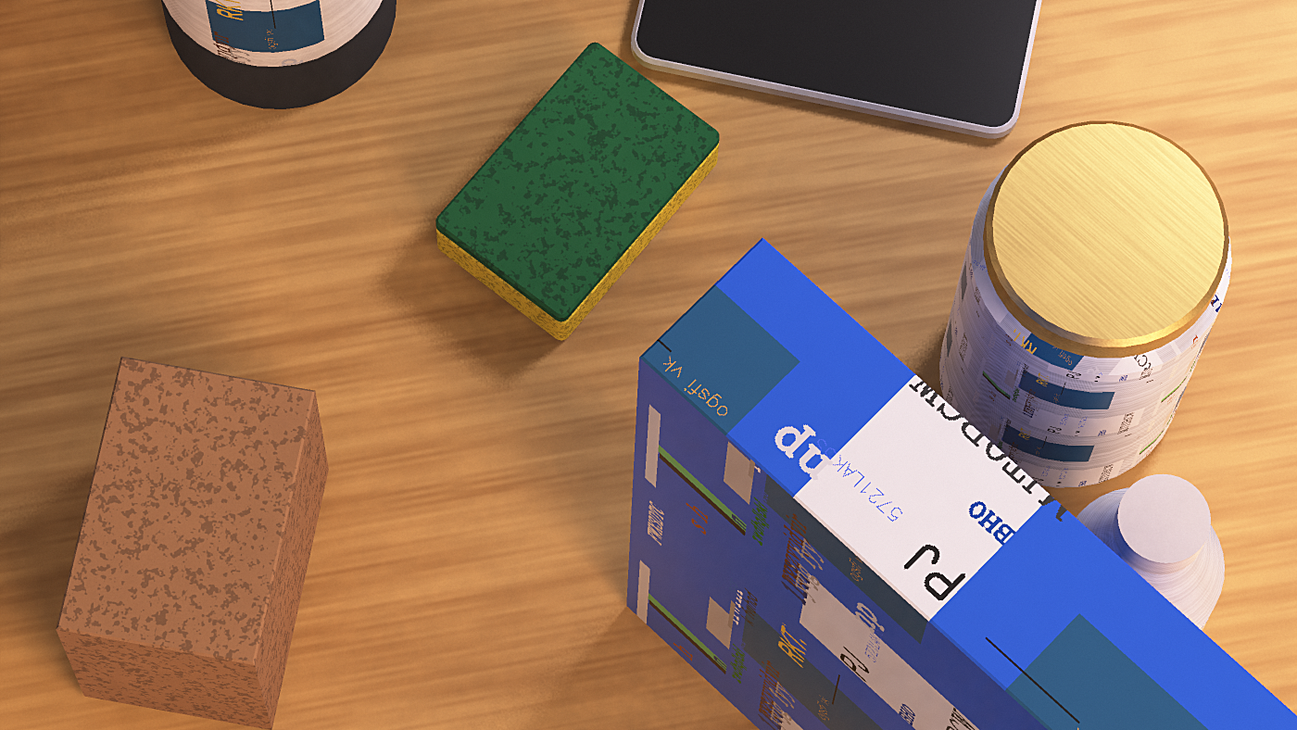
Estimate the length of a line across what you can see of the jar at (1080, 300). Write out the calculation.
Actual size ≈ 8.7 cm
Opposite edges: (966, 251), (1200, 352)
Apparent size = √((1200 - 966)² + (352 - 251)²) = 255 px
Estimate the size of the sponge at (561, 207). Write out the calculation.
Actual size ≈ 9.8 cm
Opposite edges: (491, 289), (662, 90)
Apparent size = √((662 - 491)² + (289 - 90)²) = 262 px
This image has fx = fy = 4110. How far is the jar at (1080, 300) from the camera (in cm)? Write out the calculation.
Distance = focal length × actual size / apparent size = 4110 × 8.7 / 255 = 140.2 cm
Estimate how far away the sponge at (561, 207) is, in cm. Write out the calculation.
Distance = focal length × actual size / apparent size = 4110 × 9.8 / 262 = 153.7 cm
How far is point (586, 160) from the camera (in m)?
1.514
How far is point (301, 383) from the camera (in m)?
1.512
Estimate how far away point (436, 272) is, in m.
1.527
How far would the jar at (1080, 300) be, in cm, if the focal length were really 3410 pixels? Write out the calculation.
Distance = focal length × actual size / apparent size = 3410 × 8.7 / 255 = 116.3 cm
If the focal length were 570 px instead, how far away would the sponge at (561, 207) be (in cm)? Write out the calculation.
Distance = focal length × actual size / apparent size = 570 × 9.8 / 262 = 21.3 cm
